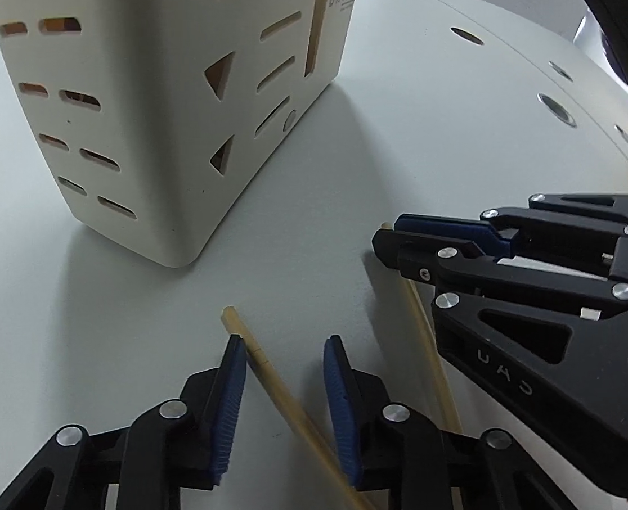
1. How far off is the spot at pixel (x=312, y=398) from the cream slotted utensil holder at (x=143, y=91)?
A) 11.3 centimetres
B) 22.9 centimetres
A
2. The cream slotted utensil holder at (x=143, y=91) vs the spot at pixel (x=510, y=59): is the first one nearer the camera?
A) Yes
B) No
A
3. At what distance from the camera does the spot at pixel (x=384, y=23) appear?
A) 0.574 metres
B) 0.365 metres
B
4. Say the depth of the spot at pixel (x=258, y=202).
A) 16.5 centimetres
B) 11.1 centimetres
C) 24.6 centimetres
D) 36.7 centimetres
A
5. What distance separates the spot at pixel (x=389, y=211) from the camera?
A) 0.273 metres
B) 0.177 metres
B
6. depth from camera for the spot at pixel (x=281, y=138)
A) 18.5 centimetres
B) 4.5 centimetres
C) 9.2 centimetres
A
